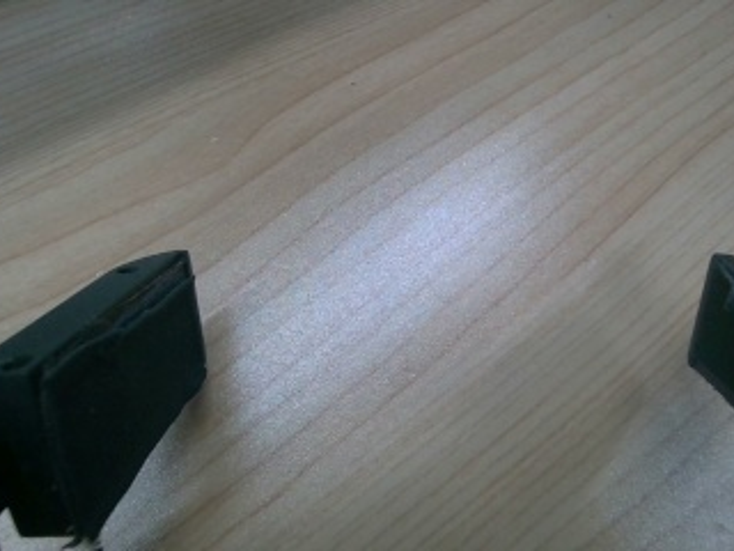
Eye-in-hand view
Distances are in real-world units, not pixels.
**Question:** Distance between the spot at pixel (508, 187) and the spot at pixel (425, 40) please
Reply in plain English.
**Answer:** The estimated distance from the spot at pixel (425, 40) to the spot at pixel (508, 187) is 5.2 centimetres.

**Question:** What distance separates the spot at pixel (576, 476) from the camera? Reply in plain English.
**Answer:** Judging by eye, the spot at pixel (576, 476) is 9.4 centimetres from the camera.

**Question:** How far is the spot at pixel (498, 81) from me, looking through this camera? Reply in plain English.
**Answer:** The spot at pixel (498, 81) lies at roughly 13.4 centimetres from the camera.

